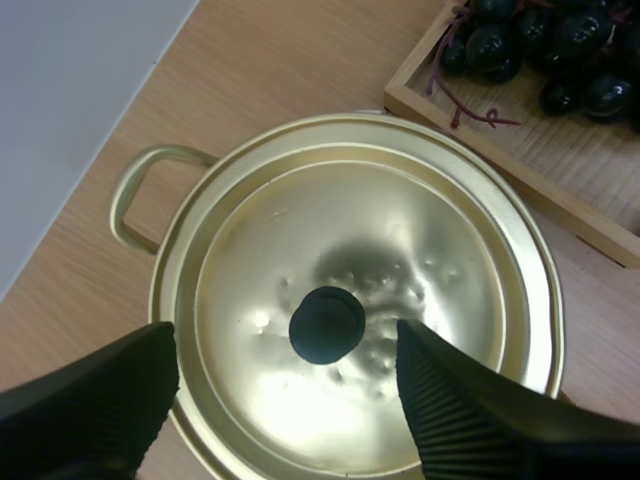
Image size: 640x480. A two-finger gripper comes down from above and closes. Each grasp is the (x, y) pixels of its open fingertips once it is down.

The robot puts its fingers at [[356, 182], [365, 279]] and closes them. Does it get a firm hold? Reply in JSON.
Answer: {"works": false, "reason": "misses"}

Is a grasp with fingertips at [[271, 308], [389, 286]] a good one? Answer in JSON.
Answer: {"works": true}

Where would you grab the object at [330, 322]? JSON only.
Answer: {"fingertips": [[307, 264], [365, 376]]}

